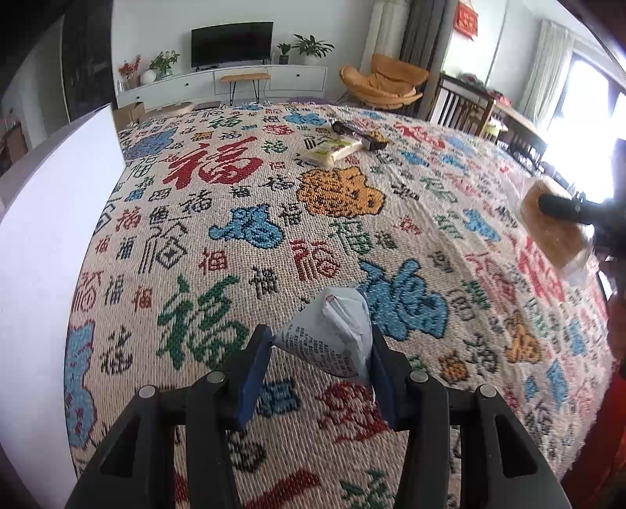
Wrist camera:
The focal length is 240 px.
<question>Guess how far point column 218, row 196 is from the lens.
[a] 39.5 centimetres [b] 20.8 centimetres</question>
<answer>b</answer>
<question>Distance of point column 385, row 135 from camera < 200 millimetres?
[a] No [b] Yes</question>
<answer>a</answer>
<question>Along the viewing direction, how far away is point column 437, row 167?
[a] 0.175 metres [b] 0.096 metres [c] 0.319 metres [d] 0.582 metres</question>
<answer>c</answer>
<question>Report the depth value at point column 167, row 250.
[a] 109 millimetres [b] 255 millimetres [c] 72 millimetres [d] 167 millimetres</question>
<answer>d</answer>
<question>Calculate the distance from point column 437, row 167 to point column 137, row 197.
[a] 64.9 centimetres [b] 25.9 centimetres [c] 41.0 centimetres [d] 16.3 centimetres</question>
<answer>c</answer>
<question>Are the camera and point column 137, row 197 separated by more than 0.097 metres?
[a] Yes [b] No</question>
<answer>a</answer>
